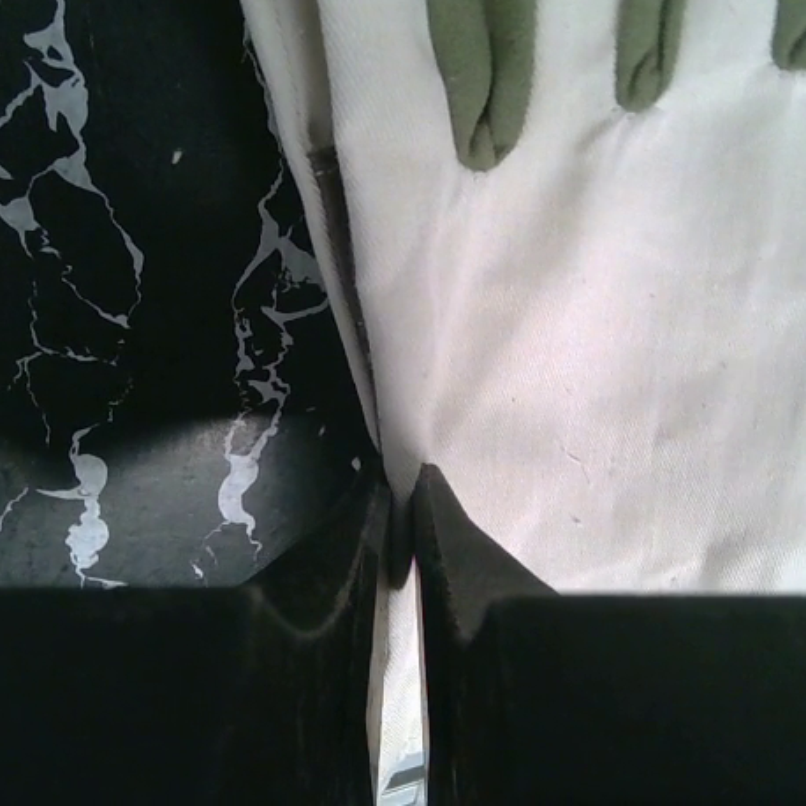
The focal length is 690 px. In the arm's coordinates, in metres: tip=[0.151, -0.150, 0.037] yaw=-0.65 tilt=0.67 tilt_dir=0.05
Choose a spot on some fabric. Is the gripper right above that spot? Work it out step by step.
Fabric: at (648, 331)
Going straight down, the gripper lands at: (343, 420)
Error right in the picture ≈ 0.054 m
Error up in the picture ≈ 0.028 m
Picture right, in the arm's axes = (cos(yaw), sin(yaw)) = (cos(-0.65), sin(-0.65)) = (0.796, -0.605)
Picture up, in the arm's axes = (-sin(yaw), cos(yaw)) = (0.605, 0.796)
Move = error right × picture right + error up × picture up = 0.054 × (0.796, -0.605) + 0.028 × (0.605, 0.796) = (0.060, -0.010) m
Target = tip + move = (0.151, -0.150) + (0.060, -0.010) = (0.211, -0.160) m
Distance to move = √(0.060² + (-0.010)²) = 0.061 m
Lined up (within 0.02 m)? 0.061 ≥ 0.02, so no
